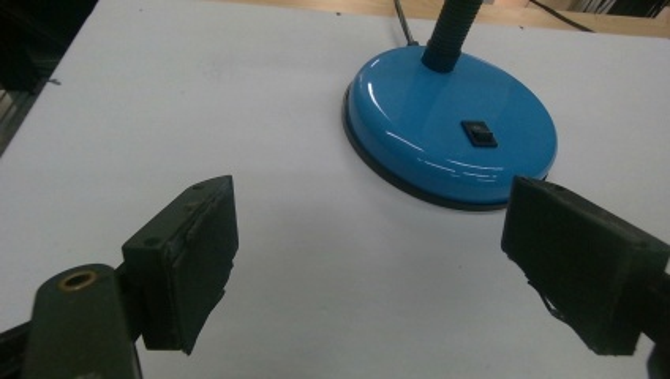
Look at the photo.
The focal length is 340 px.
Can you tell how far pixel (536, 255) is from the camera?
Close to 3.4 in.
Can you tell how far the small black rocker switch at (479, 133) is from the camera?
Close to 7.7 in.
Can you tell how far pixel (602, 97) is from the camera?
Close to 11.8 in.
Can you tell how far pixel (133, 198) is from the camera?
Close to 6.7 in.
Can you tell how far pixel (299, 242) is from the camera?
Close to 6.6 in.
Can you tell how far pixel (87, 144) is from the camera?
Close to 7.4 in.
